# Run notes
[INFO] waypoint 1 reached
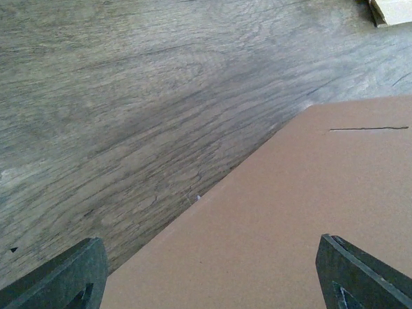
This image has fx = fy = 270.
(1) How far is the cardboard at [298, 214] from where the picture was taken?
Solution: 0.165 m.
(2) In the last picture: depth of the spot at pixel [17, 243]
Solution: 0.186 m.
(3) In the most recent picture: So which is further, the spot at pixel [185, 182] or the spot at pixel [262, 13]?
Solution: The spot at pixel [262, 13].
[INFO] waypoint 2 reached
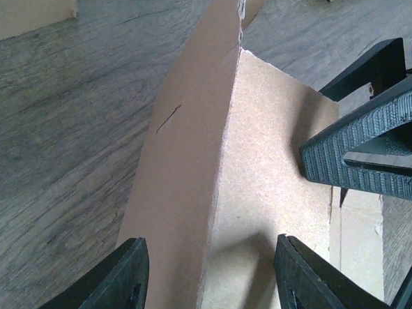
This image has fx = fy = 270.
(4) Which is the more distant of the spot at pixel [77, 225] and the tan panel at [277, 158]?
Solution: The spot at pixel [77, 225].
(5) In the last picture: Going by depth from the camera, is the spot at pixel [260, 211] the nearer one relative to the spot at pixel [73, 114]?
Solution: Yep.
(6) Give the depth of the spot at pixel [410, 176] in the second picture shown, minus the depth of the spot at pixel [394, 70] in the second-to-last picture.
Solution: -0.330 m.
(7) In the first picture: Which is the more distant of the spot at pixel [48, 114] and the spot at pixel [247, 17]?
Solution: The spot at pixel [247, 17].
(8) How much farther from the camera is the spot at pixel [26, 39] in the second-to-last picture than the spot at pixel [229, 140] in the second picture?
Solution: 0.116 m.
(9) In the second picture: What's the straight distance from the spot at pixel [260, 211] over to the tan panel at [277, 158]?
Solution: 0.022 m.
